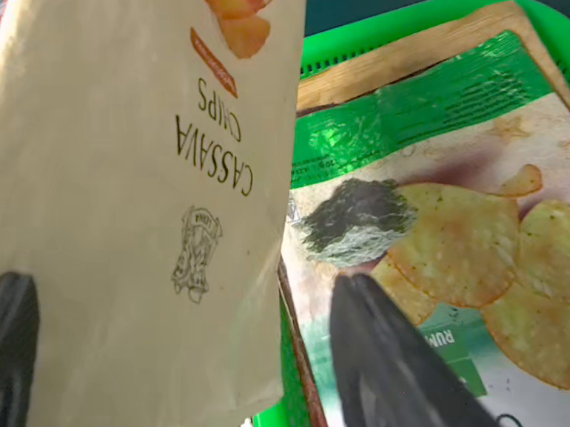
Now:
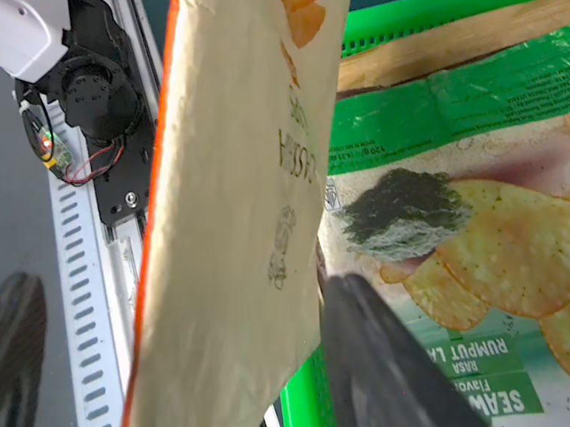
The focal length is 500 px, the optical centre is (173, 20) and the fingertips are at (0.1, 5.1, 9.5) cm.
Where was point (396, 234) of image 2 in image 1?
[351, 240]
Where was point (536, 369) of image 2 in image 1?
[479, 355]
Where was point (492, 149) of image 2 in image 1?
[432, 154]
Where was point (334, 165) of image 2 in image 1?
[293, 179]
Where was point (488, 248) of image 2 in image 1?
[434, 247]
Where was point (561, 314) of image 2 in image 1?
[500, 302]
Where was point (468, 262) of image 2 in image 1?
[417, 261]
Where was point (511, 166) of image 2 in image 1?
[449, 168]
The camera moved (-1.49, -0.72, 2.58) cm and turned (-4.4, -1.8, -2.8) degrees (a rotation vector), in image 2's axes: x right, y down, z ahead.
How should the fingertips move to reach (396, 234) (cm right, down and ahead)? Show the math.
Match in image 1: (351, 240)
Lens distortion: small
Without the rotation = (351, 240) rotated by (4.4, 1.8, 2.8) degrees = (353, 206)
Parallax in x = 353 - 396 = -43 px
Pixels from centre = 353 - 173 = 180 px
Depth = (focal length * move right - pixels from centre * move ahead) / parallax = (500 * (-1.49) - 180 * 2.58) / (-43) = (-745 - 464.4) / (-43) = -1209.4 / (-43) = 28.1 cm
Right of the camera: about 12.5 cm
Down from the camera: about 11.3 cm
From the fingertips = (right, down, depth) - fingertips = (12.5, 11.3, 28.1) - (0.1, 5.1, 9.5) = (12.4, 6.2, 18.6) cm
Between the fingers? no
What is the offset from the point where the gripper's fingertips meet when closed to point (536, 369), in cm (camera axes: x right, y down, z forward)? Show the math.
Match in image 1: (479, 355)
Lens distortion: small
Without the rotation = (479, 355) rotated by (4.4, 1.8, 2.8) degrees = (470, 322)
Parallax in x = 470 - 536 = -66 px
Pixels from centre = 470 - 173 = 297 px
Depth = (focal length * move right - pixels from centre * move ahead) / parallax = (500 * (-1.49) - 297 * 2.58) / (-66) = (-745 - 766.26) / (-66) = -1511.26 / (-66) = 22.9 cm
Right of the camera: about 16.6 cm
Down from the camera: about 15.1 cm
From the fingertips = (right, down, depth) - fingertips = (16.6, 15.1, 22.9) - (0.1, 5.1, 9.5) = (16.5, 10.0, 13.4) cm
Between the fingers? no
